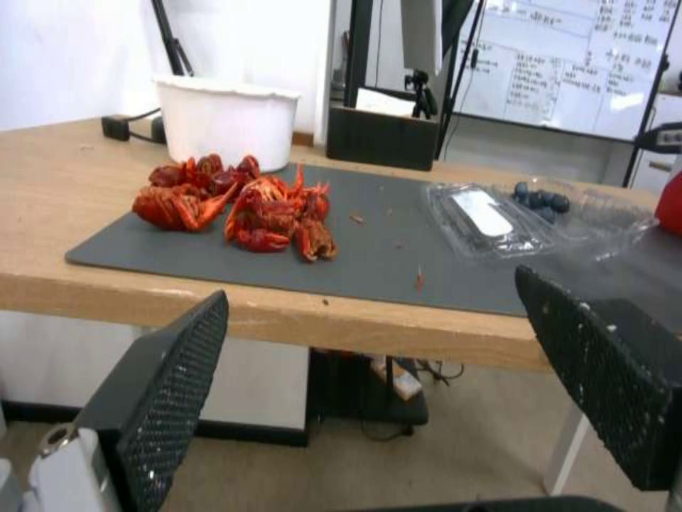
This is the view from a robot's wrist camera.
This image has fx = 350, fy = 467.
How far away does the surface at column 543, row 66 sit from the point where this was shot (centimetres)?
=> Estimated at 249.4 centimetres.
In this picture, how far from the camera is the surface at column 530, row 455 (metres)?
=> 1.264 metres.
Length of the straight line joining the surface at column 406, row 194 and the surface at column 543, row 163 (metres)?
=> I'd say 2.843 metres.
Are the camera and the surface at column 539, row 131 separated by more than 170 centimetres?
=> yes
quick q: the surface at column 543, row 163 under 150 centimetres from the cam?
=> no
